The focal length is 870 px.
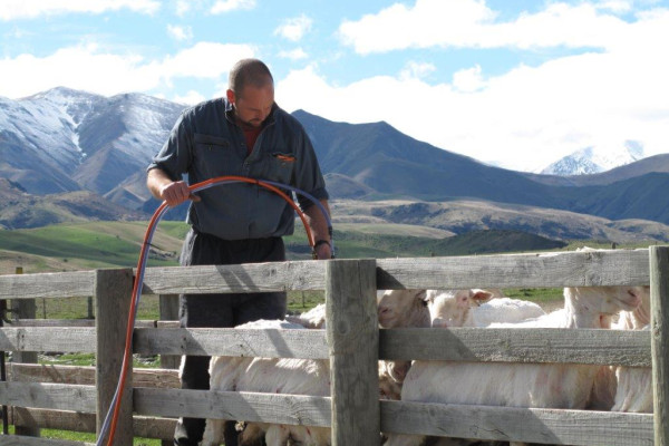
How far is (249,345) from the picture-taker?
618cm

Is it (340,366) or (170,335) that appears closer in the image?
(340,366)

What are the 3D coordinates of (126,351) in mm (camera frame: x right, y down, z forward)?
(-1585, 982, 6664)

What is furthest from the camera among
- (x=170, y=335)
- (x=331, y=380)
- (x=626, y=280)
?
(x=170, y=335)

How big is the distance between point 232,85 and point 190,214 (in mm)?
1161

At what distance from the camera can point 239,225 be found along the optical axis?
7.06 metres

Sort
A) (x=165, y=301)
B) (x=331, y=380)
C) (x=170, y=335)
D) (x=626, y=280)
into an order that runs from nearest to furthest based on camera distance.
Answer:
(x=626, y=280), (x=331, y=380), (x=170, y=335), (x=165, y=301)

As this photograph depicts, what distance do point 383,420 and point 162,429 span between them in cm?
269

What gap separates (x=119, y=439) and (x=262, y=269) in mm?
1920

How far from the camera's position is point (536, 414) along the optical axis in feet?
16.5

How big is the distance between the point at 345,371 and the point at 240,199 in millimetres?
2064

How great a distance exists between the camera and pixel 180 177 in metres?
7.21

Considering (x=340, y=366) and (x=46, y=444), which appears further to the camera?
(x=46, y=444)

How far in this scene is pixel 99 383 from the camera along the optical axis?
22.8ft

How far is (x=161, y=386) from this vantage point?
27.4 ft

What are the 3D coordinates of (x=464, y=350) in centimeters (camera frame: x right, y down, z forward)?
(78, 77, 527)

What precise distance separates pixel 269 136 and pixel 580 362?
3346 mm

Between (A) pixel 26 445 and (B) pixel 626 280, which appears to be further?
(A) pixel 26 445

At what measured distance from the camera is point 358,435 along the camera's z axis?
18.1ft

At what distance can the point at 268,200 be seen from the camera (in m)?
7.14

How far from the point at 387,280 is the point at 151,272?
219cm

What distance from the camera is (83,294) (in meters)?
6.99

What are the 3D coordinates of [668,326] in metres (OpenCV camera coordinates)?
(1.73, 0.53, 4.53)
